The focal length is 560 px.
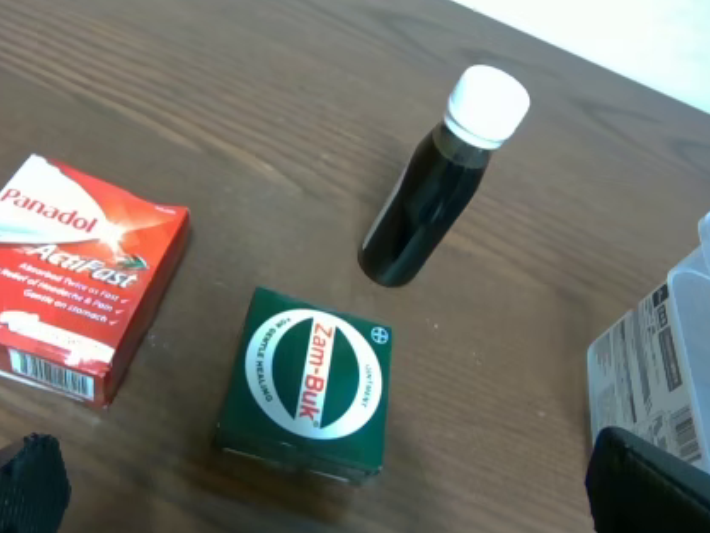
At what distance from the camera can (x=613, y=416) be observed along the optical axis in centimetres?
27.0

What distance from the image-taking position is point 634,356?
27.3 centimetres

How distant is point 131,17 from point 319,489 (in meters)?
0.320

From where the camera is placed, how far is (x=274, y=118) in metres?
0.343

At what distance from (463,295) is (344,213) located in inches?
3.12

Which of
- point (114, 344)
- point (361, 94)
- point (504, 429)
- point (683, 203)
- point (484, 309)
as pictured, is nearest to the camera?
point (114, 344)

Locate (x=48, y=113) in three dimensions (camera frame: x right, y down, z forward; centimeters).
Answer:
(-16.4, -8.2, 28.1)

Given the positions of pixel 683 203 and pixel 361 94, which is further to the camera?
pixel 683 203

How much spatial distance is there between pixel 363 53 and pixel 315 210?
7.22 inches

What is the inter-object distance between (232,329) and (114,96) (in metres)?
0.163

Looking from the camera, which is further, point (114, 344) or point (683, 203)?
point (683, 203)

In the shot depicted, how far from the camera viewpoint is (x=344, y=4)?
46.9cm

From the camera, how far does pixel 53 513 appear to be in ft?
0.291

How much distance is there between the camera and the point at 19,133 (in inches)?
10.48

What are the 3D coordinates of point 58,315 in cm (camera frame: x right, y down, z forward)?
(-10.5, 1.7, 18.7)

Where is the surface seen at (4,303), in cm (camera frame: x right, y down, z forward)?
(-12.2, 1.3, 18.3)

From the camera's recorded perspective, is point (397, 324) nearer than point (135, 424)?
No

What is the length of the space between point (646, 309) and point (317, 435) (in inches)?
6.89

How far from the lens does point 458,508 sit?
0.756ft

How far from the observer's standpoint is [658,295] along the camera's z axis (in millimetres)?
271

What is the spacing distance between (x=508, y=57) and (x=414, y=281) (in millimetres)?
308

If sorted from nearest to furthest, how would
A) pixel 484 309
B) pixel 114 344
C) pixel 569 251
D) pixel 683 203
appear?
pixel 114 344 → pixel 484 309 → pixel 569 251 → pixel 683 203

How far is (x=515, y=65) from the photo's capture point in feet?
1.652
